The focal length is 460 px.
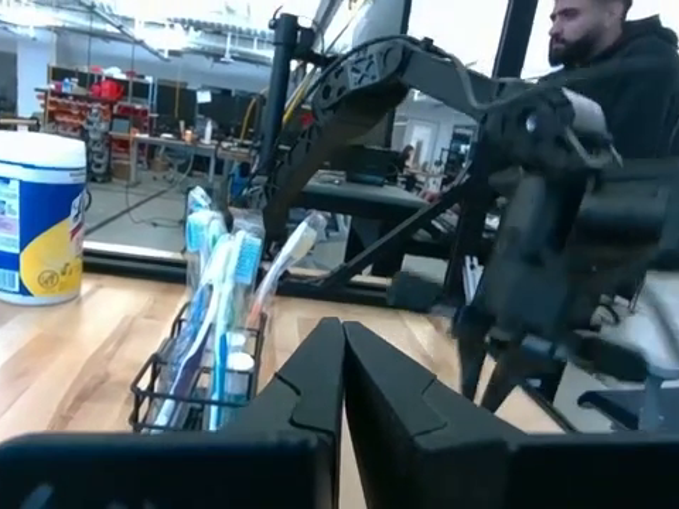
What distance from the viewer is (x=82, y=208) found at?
60.9 cm

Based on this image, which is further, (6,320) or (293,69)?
(293,69)

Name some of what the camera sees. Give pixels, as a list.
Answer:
- person (614, 64)

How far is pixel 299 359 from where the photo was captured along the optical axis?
0.08 meters

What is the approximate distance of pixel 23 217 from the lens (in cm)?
54.0

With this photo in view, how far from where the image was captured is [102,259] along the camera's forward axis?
79.4 centimetres

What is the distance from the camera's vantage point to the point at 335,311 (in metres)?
0.77

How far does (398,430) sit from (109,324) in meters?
0.59

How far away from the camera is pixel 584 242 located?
0.33 meters

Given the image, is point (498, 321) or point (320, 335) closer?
point (320, 335)

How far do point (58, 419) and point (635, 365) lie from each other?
46.5 centimetres

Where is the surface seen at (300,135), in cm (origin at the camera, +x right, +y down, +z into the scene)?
(-5.2, -15.4, 59.0)

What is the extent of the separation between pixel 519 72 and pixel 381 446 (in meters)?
0.78

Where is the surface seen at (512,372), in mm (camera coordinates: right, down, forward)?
(126, 87, 347)

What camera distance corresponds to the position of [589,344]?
33.8 centimetres

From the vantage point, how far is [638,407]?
152.2 cm

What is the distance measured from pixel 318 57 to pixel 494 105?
3.318 ft

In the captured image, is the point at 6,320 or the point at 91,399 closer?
the point at 91,399
